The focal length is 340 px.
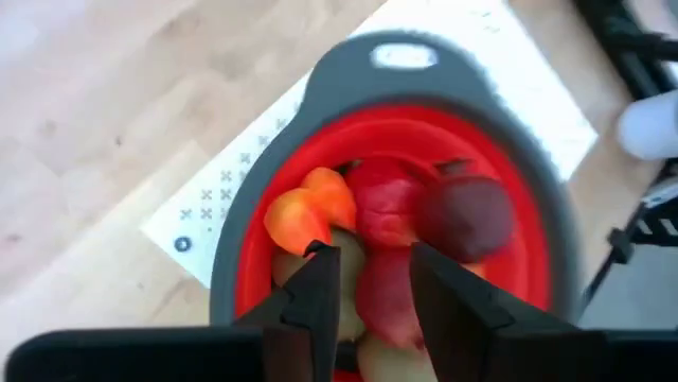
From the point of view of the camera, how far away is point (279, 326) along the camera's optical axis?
0.192ft

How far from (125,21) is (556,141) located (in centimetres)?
41.1

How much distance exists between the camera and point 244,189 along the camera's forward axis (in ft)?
0.443

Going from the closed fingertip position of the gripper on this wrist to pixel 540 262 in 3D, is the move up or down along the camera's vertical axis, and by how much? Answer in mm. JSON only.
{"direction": "down", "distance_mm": 23}

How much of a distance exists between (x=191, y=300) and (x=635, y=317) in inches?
95.00

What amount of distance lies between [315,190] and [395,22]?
156 millimetres

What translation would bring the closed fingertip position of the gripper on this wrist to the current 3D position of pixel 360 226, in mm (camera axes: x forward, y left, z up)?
(79, 0, 1)

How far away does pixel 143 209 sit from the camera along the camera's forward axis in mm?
317

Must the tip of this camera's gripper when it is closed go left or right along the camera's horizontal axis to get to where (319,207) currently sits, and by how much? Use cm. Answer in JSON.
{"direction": "left", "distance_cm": 2.1}

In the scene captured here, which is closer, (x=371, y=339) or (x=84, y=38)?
(x=371, y=339)

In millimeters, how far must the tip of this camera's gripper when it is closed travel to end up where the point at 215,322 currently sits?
66

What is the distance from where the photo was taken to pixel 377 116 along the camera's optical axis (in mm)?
179

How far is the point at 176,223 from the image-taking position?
200 millimetres

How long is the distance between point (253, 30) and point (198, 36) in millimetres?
56

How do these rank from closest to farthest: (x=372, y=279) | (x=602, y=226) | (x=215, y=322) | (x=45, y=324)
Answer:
(x=215, y=322)
(x=372, y=279)
(x=45, y=324)
(x=602, y=226)

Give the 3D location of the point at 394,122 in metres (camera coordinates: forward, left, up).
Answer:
(0.188, -0.029, 0.039)

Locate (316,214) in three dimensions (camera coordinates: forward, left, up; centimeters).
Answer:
(16.1, 1.2, -1.0)

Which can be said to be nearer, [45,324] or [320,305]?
[320,305]

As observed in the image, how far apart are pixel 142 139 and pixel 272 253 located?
8.81 inches

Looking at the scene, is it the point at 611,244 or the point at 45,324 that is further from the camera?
the point at 611,244

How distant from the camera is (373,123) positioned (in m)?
0.183

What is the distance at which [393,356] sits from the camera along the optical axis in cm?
17.4

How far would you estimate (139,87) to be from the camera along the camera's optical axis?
1.051 feet

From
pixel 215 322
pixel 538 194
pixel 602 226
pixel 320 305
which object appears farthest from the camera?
pixel 602 226

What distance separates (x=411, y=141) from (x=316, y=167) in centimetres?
6.1

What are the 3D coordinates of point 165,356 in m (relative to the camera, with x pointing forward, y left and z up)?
(0.036, 0.019, -0.017)

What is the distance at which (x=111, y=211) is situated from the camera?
0.309 meters
